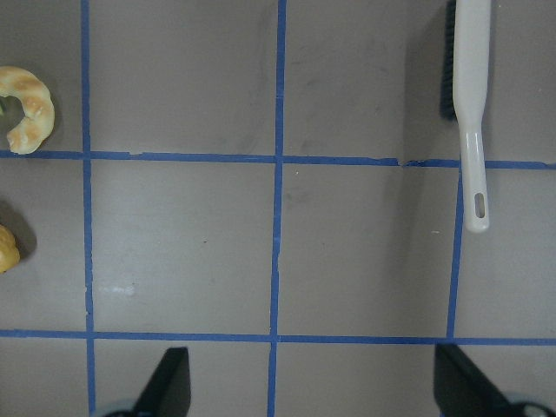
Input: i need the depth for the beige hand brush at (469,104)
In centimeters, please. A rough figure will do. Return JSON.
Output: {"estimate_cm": 45}
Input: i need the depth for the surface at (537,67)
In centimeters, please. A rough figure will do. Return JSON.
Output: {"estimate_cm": 50}
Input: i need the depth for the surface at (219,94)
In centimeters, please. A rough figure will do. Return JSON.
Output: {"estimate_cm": 50}
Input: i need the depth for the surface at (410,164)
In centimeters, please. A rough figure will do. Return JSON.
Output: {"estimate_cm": 51}
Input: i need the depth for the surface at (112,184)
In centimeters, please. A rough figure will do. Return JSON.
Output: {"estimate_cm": 51}
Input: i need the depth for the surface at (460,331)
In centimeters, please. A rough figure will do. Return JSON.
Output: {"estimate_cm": 54}
